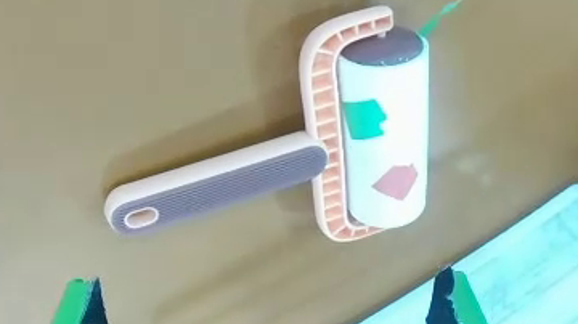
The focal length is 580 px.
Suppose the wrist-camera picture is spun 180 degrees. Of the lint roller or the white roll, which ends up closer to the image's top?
the lint roller
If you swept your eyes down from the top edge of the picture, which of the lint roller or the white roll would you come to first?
the white roll
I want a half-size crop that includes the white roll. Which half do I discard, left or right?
left
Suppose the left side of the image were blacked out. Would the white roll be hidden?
no
